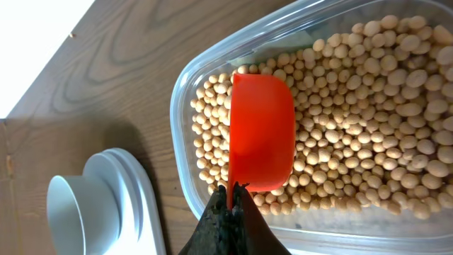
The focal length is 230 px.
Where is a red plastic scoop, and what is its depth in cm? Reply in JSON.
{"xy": [262, 125], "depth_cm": 10.9}
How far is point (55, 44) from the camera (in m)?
0.463
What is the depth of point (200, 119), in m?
0.156
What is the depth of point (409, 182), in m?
0.105
